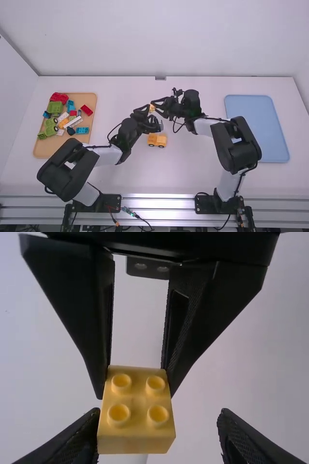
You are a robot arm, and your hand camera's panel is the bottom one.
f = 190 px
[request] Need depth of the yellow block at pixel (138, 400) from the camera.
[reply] The yellow block at pixel (138, 400) sits 83 millimeters from the camera.
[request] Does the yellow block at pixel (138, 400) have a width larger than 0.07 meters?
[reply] no
